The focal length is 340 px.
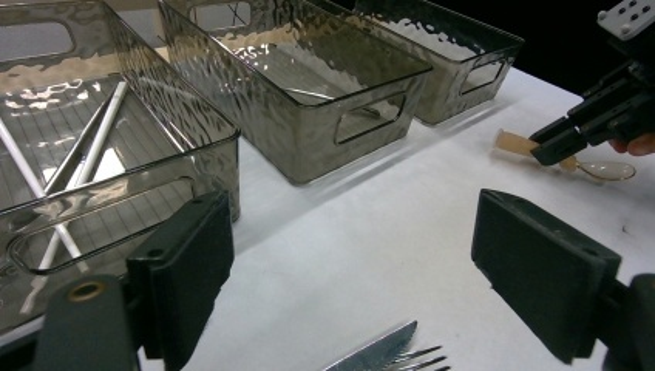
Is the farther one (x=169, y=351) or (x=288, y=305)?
(x=288, y=305)

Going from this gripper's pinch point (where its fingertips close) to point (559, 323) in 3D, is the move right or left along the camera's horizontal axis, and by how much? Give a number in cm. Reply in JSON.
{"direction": "right", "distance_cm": 3.9}

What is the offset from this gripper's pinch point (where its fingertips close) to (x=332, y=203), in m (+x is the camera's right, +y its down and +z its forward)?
(-0.005, 0.006, 0.159)

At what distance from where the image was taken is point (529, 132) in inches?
15.70

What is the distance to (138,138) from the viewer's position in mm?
293

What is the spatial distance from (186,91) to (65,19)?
0.187 meters

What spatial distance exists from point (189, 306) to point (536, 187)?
0.343 metres

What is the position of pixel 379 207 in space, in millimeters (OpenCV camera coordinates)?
(42, 18, 275)

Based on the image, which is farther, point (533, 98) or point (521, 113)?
point (533, 98)

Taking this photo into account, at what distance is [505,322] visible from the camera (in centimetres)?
21.5

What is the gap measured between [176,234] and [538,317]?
0.083m

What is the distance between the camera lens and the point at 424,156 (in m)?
0.334

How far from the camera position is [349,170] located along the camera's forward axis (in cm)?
30.3

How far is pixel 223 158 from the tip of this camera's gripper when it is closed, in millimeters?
112

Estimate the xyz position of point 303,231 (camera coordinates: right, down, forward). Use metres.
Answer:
(-0.018, 0.033, 0.248)

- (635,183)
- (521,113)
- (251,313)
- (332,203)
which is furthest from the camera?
(521,113)

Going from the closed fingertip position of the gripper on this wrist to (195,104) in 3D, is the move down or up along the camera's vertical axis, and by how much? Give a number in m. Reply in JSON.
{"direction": "up", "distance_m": 0.064}

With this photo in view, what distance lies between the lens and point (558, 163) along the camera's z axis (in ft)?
1.087

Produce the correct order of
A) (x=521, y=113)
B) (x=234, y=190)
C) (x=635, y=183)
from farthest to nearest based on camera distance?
(x=521, y=113)
(x=635, y=183)
(x=234, y=190)

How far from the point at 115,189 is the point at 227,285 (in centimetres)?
8.7

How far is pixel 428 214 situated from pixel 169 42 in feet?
1.080

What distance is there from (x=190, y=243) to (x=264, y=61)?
16.16 inches

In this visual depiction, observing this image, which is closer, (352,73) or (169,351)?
(169,351)

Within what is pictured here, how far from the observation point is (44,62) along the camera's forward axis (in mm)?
324

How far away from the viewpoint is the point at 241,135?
0.318 m

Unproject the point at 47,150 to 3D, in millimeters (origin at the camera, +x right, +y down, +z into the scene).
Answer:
(-227, -29, 269)

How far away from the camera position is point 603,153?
381mm
